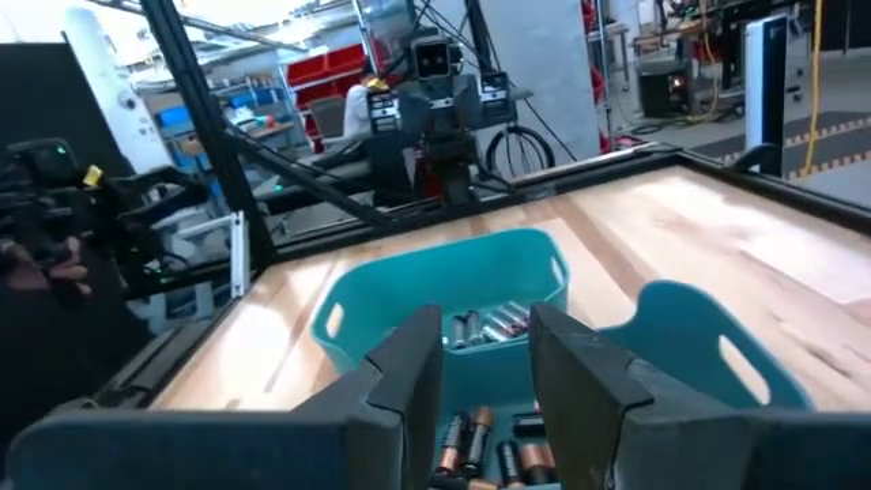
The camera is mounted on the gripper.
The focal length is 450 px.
The arm's lateral step to align the jaws with the dark battery at (x=482, y=426) is 1.9 centimetres to the right.
Going by the hand-eye camera, the hand must shift toward the dark battery at (x=482, y=426) down.
For the fingers to line up with the teal plastic bin at (x=485, y=271), the hand should shift 3.5 centimetres to the right.
